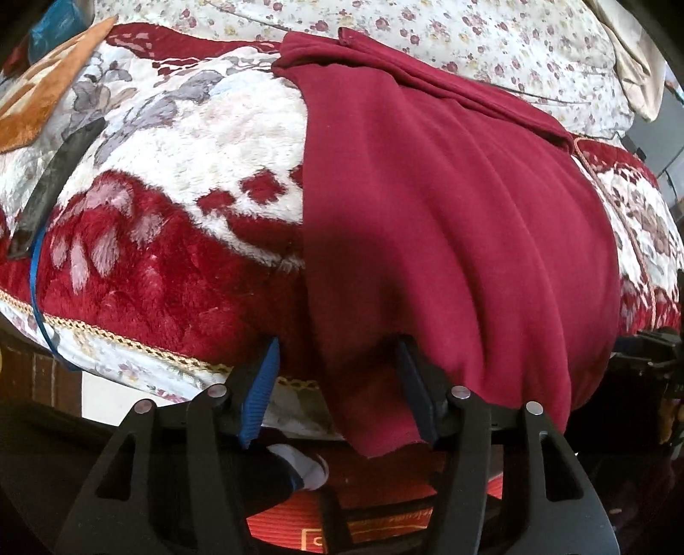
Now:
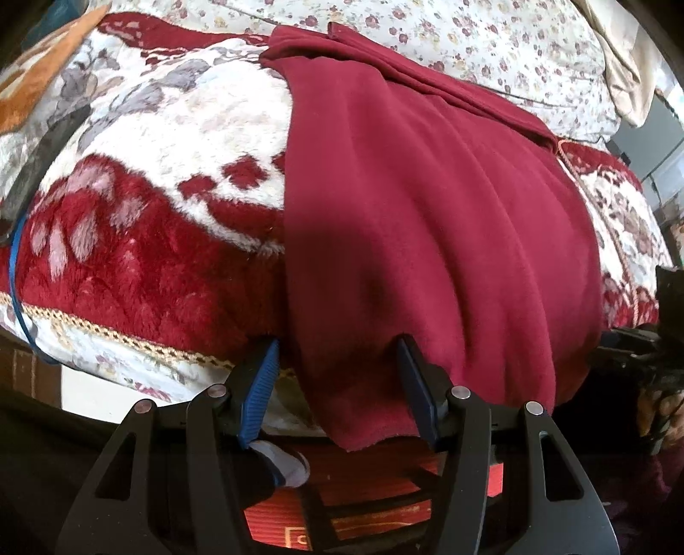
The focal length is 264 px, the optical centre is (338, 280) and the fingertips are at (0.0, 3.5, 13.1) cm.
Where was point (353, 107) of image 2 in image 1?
[368, 116]
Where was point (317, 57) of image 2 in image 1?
[330, 65]
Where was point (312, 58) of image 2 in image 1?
[325, 65]
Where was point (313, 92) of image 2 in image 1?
[328, 101]
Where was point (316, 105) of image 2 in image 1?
[331, 114]
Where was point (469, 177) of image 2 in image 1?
[488, 185]
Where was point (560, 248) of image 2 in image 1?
[578, 252]
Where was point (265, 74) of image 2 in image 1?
[278, 83]
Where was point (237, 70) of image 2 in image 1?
[250, 80]
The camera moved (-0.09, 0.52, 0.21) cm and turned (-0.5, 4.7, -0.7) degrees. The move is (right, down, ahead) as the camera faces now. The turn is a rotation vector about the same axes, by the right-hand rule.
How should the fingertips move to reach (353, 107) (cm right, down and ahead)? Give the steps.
Same point in image 1: (368, 116)
Lens distortion: too large to triangulate
Depth by eye ≈ 14.4 cm
Right of the camera ≈ 0.9 cm
Down from the camera ≈ -11.2 cm
Offset = (right, down, depth) - fingertips = (0.9, -11.2, 14.4) - (0.0, 3.5, 13.1) = (0.9, -14.7, 1.3) cm
Is that point where the fingertips would close? no
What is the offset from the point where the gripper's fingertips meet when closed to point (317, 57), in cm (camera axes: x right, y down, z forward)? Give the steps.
Same point in image 1: (330, 65)
Lens distortion: too large to triangulate
Depth by eye ≈ 17.5 cm
Right of the camera ≈ -1.9 cm
Down from the camera ≈ -20.2 cm
Offset = (right, down, depth) - fingertips = (-1.9, -20.2, 17.5) - (0.0, 3.5, 13.1) = (-1.9, -23.7, 4.4) cm
Is that point where the fingertips would close? no
